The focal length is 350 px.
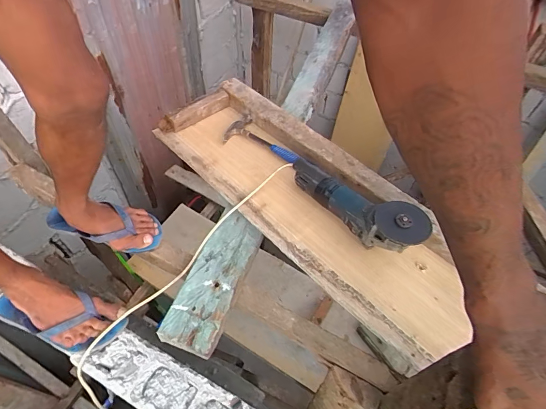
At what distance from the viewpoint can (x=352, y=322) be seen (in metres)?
1.462

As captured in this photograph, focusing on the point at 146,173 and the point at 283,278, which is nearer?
the point at 283,278

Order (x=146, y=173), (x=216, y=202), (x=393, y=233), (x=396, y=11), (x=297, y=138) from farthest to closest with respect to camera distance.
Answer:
(x=146, y=173), (x=216, y=202), (x=297, y=138), (x=393, y=233), (x=396, y=11)

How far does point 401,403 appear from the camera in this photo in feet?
1.574

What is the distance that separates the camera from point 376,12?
0.592ft

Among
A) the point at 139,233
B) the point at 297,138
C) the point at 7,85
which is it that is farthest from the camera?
the point at 7,85

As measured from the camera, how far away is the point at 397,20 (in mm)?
173

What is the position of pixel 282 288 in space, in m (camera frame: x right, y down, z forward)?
(0.042, 0.377, 1.586)

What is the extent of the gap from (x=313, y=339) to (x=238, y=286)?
0.568ft

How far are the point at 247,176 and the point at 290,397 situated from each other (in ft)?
3.078

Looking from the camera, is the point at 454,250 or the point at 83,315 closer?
the point at 454,250

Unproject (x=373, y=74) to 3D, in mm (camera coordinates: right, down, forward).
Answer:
(57, -73, 199)

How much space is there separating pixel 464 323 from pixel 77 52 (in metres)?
0.708

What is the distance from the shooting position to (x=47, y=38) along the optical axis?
1.173 feet

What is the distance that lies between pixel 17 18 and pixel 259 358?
1336mm

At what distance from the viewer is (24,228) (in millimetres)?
1543

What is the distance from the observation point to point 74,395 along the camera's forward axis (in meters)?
1.396

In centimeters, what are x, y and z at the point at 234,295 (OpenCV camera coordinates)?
(-7.4, 17.1, 66.8)

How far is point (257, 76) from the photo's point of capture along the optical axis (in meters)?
1.881

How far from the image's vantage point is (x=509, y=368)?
242 millimetres

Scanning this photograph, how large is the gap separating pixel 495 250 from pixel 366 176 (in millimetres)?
542

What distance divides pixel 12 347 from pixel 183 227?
0.843 meters

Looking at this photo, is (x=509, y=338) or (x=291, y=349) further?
(x=291, y=349)
